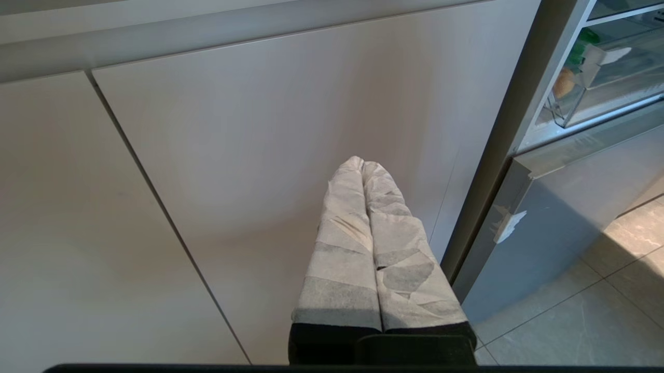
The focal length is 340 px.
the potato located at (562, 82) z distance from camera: 0.570 metres
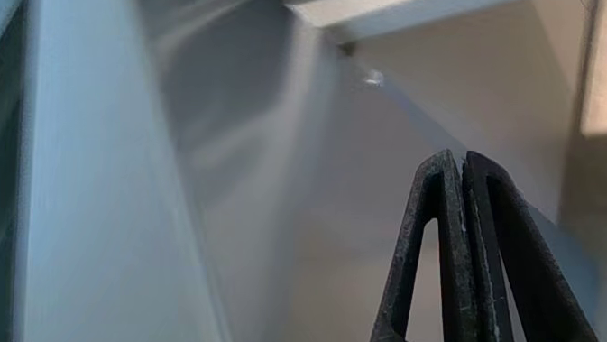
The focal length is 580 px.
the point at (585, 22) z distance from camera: 1.369 metres
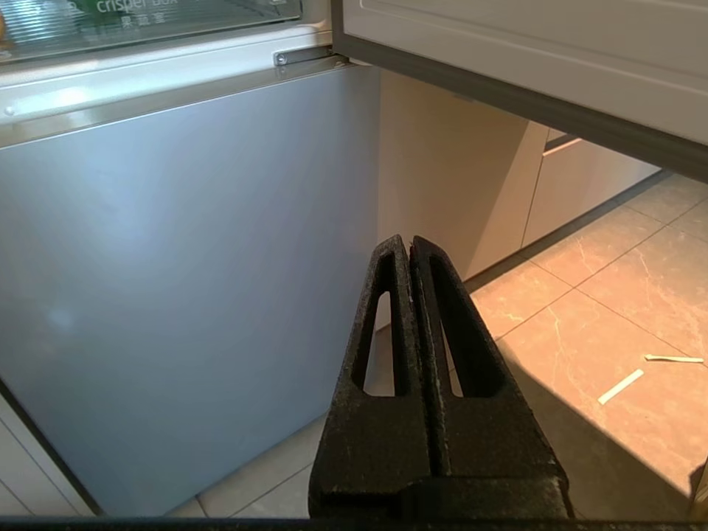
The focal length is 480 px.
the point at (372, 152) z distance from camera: 0.800 metres
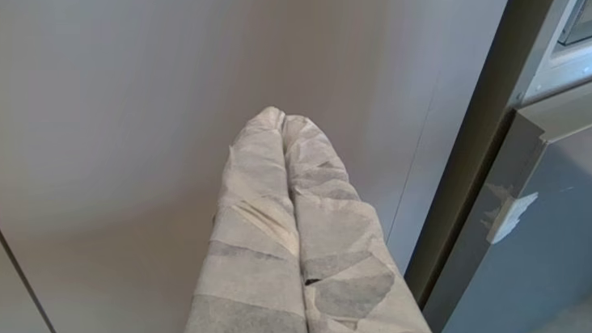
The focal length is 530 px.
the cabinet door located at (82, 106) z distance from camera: 0.385 metres
